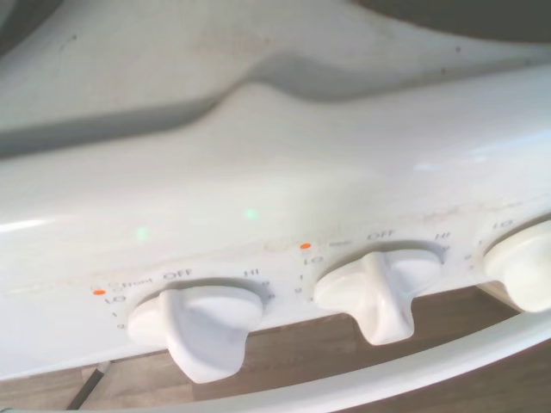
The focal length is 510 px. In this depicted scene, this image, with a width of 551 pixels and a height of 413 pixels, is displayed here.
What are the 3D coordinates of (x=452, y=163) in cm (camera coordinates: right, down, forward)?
(4.8, -1.3, 14.8)

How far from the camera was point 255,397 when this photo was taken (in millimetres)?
290

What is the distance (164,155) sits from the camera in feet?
0.46

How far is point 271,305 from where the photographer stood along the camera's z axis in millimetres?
213

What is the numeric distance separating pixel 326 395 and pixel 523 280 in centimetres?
12.8

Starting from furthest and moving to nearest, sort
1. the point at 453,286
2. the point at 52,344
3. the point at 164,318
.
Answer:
1. the point at 453,286
2. the point at 52,344
3. the point at 164,318

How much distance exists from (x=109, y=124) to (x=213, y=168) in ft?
0.12

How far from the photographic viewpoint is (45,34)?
14.7cm

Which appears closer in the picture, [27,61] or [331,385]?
[27,61]

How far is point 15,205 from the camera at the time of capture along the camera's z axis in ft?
0.44

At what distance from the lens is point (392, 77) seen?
0.515 ft

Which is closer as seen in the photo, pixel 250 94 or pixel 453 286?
pixel 250 94

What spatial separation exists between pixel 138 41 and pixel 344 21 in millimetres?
62

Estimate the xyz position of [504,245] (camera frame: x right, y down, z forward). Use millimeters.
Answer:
(84, 14, 197)

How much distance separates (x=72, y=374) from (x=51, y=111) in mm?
1023

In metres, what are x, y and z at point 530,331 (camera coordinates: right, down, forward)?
(0.139, 0.069, 0.293)

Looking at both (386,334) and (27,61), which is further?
(386,334)

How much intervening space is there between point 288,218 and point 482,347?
0.635 ft

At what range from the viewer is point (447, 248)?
0.20 meters

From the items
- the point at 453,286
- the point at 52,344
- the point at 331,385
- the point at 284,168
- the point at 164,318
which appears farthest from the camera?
the point at 331,385

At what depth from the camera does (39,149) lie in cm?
15.0

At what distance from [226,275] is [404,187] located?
2.71 inches

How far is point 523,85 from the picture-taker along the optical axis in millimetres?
148
